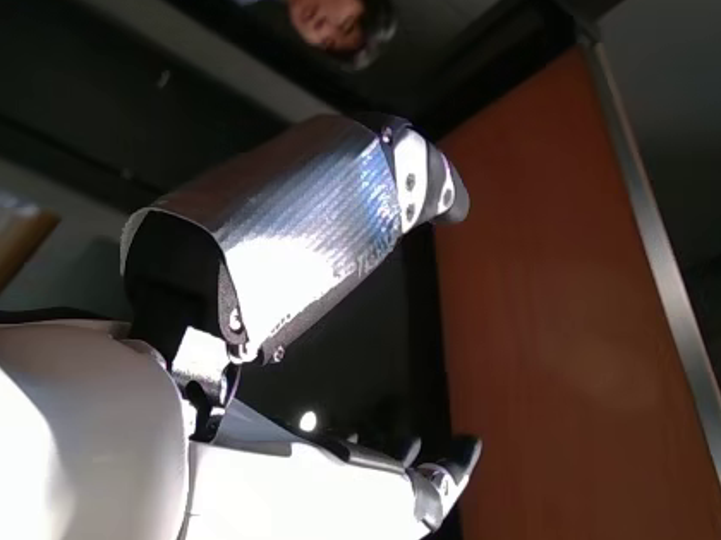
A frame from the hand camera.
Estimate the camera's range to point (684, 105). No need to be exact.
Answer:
Around 2.45m.
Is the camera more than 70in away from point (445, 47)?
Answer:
Yes.
